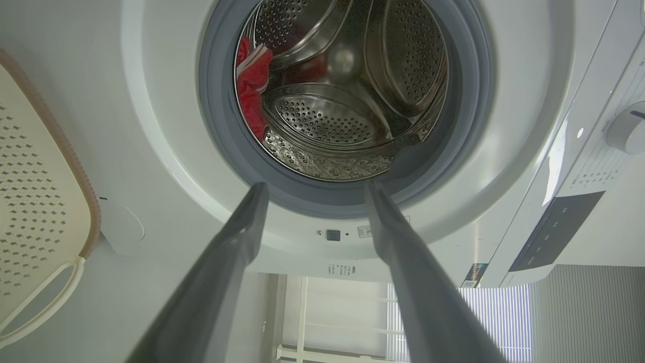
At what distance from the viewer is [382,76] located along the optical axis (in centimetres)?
66.3

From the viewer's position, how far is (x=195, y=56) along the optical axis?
28.9 centimetres

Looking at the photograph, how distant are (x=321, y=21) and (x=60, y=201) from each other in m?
0.633

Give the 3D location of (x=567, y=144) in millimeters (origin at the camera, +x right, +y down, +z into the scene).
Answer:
(281, -35, 269)

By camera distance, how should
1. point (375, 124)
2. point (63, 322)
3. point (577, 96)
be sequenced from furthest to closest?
point (375, 124)
point (63, 322)
point (577, 96)

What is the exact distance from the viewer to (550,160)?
280 millimetres

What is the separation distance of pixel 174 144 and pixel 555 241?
576 millimetres

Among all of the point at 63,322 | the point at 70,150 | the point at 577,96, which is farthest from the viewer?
the point at 63,322

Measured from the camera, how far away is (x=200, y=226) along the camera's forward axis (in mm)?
407

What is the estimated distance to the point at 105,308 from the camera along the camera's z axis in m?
0.494

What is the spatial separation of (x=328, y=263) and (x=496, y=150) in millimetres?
295

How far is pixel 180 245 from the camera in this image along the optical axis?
44.2cm

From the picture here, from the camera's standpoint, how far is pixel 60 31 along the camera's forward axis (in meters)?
0.272

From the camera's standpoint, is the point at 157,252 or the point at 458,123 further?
the point at 157,252

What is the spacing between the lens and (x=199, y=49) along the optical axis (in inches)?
11.19

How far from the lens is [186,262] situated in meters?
0.470

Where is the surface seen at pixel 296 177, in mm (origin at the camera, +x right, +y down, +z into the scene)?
(-42, 3, 429)

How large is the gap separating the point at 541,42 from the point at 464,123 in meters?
0.101

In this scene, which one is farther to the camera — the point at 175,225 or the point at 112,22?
the point at 175,225

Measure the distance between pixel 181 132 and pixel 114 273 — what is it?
0.405 metres

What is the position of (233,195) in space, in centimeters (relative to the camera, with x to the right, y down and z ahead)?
(-13.8, 3.2, 38.9)

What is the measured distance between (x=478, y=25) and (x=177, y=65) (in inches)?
13.22

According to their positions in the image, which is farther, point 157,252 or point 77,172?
point 157,252
